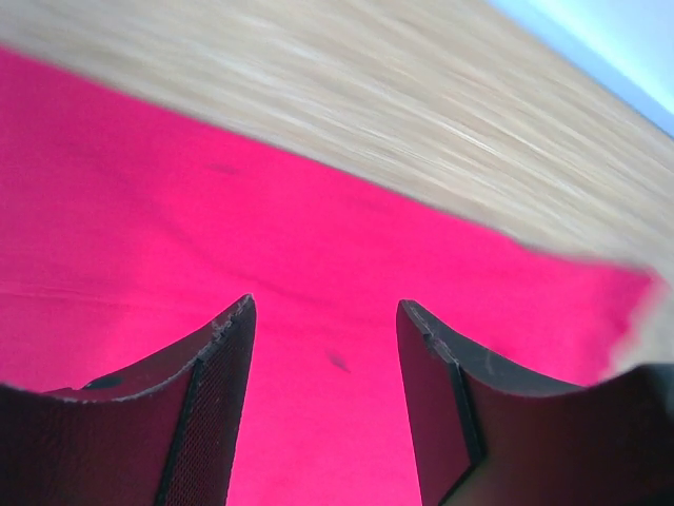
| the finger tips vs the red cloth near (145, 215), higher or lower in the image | lower |
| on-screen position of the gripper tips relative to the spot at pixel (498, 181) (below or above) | below |
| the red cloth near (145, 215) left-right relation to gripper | left |
